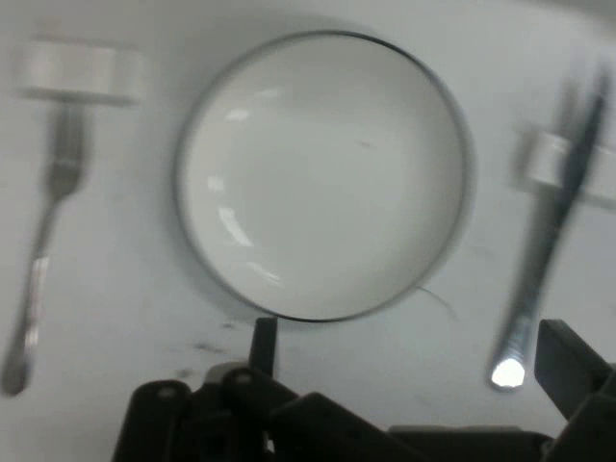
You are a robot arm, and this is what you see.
What distance separates the plate seen at (322, 173) from the surface at (374, 362)? -> About 13.5 centimetres
Using depth, how far is the knife seen at (548, 240) from the fork seen at (43, 260)? -> About 34.6 centimetres
quick q: the surface at (263, 155) under 70 centimetres from the cam? (yes/no) -> Yes
What is the depth value of the plate seen at (322, 173)? -> About 39.8 centimetres
Checking: how far is the fork seen at (43, 260) from my camera right now? -> About 41.0 centimetres
Depth estimate for the knife seen at (548, 240), please. -> About 39.5 centimetres
For this image, determine the depth of the surface at (85, 336). -> About 41.0 centimetres
